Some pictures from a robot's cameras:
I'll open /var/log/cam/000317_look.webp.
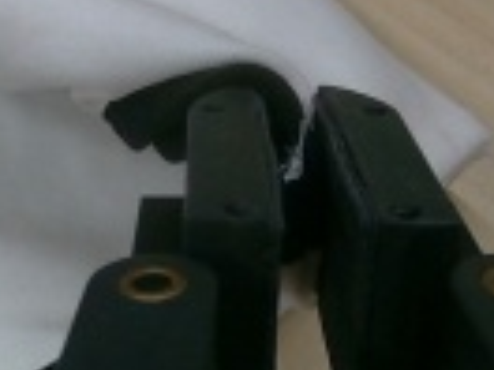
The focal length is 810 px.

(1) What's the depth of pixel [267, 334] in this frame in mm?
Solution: 80
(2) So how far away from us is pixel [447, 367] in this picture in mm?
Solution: 78
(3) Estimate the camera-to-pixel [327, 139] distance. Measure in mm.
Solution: 95
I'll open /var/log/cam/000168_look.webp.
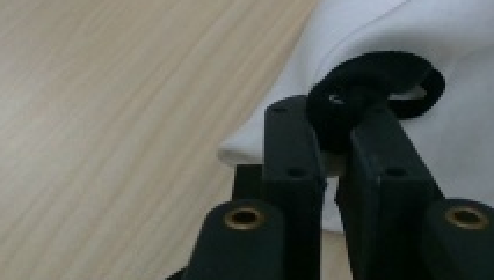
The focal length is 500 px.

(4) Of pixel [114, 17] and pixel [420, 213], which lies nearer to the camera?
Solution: pixel [420, 213]
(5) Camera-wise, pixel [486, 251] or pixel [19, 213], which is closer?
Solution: pixel [486, 251]
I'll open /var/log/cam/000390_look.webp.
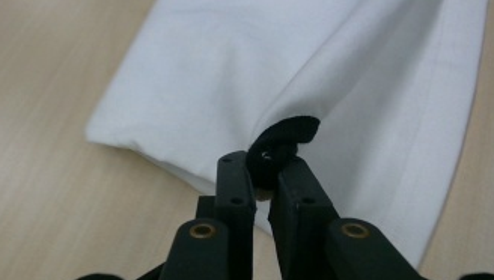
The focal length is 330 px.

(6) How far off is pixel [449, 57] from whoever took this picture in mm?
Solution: 170
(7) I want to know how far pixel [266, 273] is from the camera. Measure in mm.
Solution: 138
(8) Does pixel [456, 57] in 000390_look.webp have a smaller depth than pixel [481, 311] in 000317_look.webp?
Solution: no
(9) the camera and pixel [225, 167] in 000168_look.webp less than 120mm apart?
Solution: no
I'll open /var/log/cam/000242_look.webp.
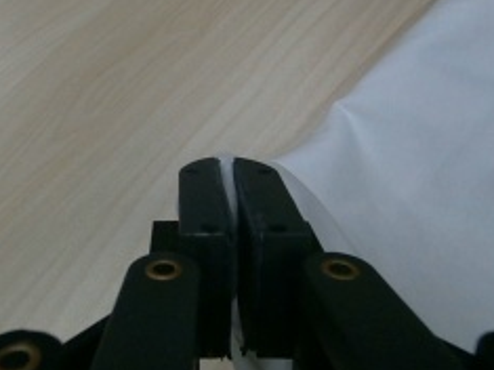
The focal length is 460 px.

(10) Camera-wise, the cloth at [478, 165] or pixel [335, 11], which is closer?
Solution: cloth at [478, 165]
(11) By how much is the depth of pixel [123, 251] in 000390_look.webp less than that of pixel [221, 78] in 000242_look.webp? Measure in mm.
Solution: 124
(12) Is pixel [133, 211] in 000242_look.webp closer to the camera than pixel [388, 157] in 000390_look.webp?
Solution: no
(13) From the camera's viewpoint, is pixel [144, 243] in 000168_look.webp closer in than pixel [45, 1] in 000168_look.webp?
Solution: yes
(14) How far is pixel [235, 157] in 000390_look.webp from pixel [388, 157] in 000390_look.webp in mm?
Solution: 77
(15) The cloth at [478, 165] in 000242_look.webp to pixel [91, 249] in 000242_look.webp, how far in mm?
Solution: 208
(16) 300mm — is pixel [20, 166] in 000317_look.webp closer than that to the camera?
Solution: yes
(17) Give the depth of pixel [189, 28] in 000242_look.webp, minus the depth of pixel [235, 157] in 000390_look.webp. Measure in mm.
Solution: 182
